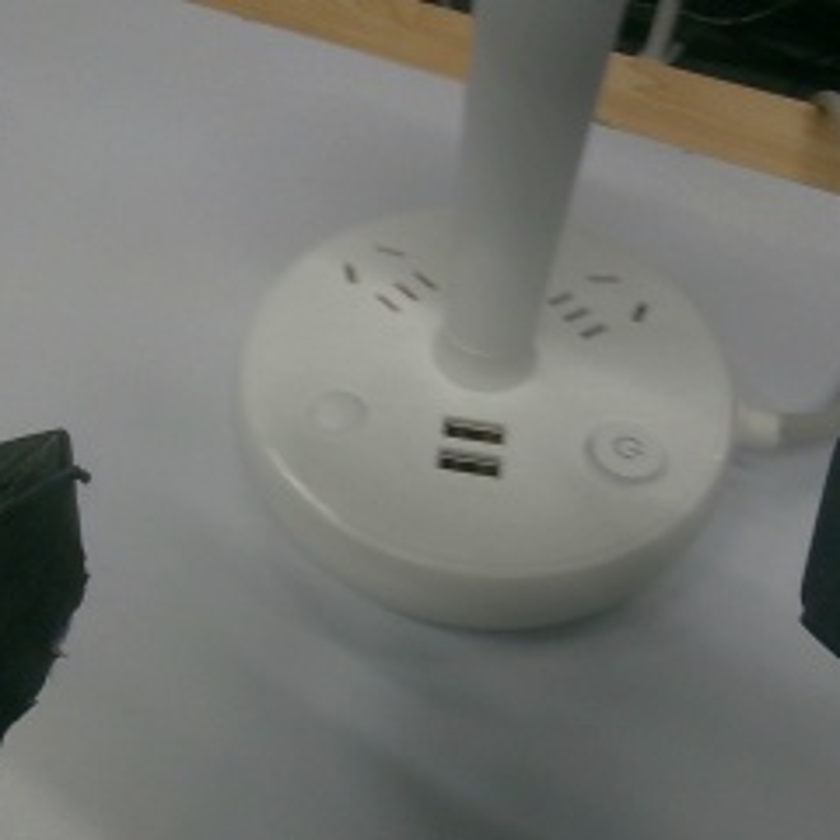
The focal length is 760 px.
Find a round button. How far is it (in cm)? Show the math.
Position in the image: (628, 453)
Edge pixels: (593, 453), (663, 453)
Size in pixels = 663 - 593 = 70 px
Actual size ≈ 1.5 cm
Depth = focal length * actual size / size in pixels = 760 * 1.5 / 70 = 16.3 cm
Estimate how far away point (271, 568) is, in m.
0.18
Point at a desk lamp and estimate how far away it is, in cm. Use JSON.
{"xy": [495, 414], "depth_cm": 17.0}
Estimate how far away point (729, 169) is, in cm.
27.9
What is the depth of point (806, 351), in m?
0.22
